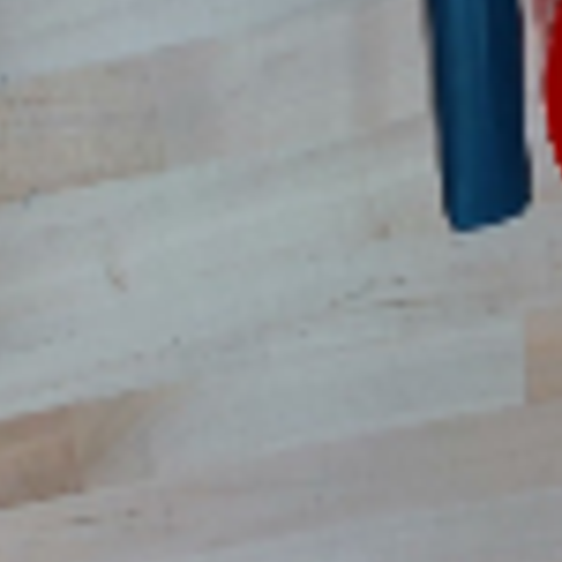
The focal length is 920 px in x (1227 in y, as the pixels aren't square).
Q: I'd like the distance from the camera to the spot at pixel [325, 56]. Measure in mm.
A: 307 mm or so.
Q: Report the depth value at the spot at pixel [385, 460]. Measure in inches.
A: Maybe 14.9 in.
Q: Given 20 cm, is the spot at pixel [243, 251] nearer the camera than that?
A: no
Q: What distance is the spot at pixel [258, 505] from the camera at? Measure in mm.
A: About 388 mm from the camera.
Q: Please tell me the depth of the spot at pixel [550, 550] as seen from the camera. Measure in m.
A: That's 0.394 m.
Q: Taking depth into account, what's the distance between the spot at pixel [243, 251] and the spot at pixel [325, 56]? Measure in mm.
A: Best guess: 64 mm.
